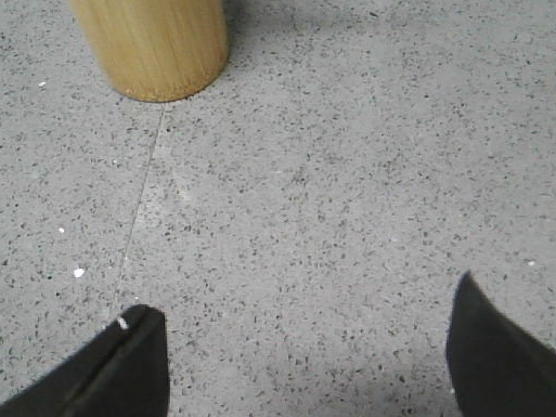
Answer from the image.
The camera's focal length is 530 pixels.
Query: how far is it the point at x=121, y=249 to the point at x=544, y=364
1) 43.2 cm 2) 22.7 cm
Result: 2) 22.7 cm
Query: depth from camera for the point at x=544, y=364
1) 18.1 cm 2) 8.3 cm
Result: 2) 8.3 cm
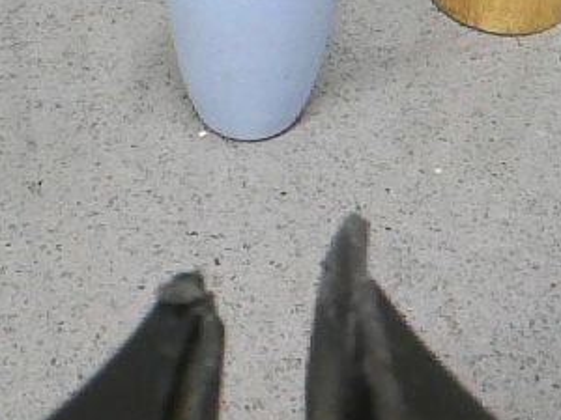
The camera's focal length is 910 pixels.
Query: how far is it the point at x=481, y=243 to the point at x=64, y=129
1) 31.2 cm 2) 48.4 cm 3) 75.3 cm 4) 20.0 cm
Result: 4) 20.0 cm
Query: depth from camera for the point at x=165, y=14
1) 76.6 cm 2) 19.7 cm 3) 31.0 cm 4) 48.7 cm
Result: 4) 48.7 cm
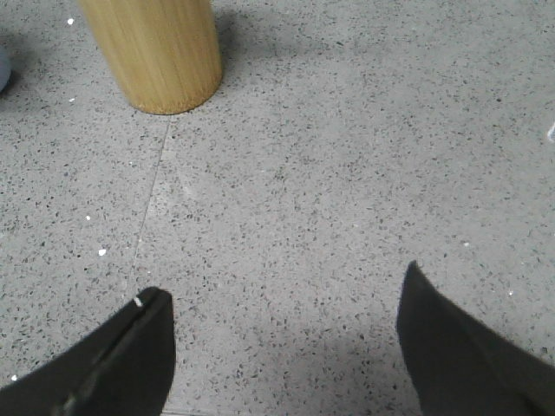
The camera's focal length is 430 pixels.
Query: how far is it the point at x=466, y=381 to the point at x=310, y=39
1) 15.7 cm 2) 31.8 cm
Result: 2) 31.8 cm
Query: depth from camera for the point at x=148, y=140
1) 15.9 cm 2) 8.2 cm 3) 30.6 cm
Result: 3) 30.6 cm
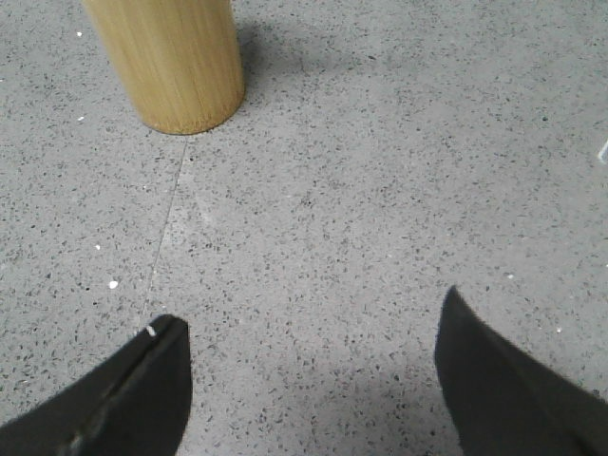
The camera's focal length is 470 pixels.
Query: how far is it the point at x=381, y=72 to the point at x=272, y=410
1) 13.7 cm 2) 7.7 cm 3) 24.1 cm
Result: 3) 24.1 cm
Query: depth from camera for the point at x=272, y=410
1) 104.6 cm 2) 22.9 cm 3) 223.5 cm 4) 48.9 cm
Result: 2) 22.9 cm
